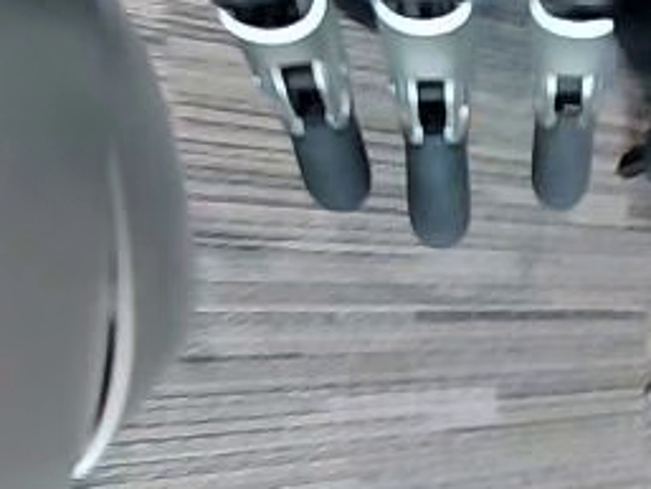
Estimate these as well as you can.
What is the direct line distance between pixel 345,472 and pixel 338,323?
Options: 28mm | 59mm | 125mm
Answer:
125mm
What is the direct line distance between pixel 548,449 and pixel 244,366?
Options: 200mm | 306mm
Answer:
306mm
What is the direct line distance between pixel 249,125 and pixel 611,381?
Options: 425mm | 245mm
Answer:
425mm
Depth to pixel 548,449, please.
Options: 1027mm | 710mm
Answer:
710mm
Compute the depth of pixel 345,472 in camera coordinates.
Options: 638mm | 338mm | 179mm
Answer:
638mm
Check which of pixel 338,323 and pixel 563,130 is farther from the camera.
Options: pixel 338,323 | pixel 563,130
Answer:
pixel 338,323
